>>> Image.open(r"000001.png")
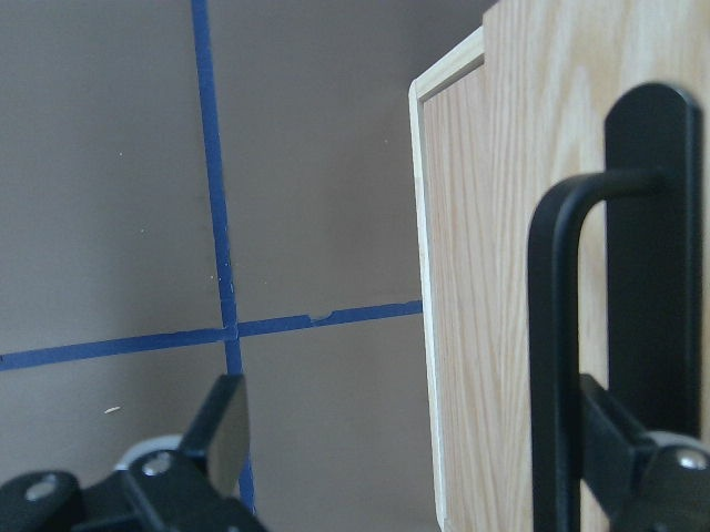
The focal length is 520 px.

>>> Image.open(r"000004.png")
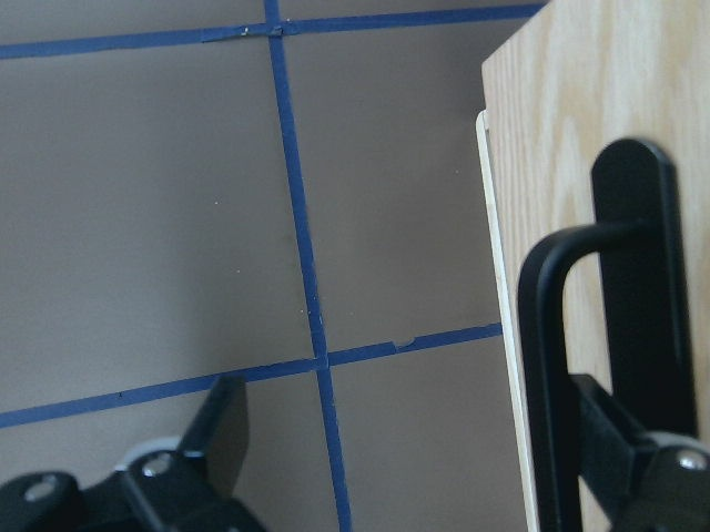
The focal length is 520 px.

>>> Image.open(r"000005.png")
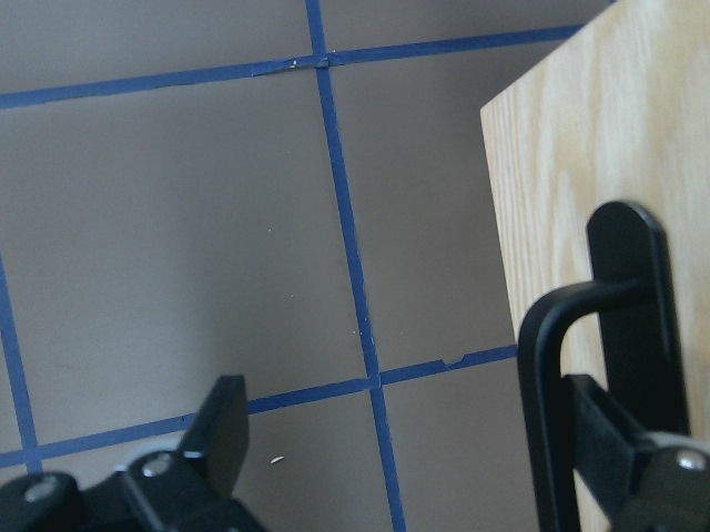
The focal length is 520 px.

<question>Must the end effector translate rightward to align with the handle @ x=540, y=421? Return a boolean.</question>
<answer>true</answer>
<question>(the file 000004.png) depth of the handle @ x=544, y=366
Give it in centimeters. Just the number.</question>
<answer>13.8</answer>
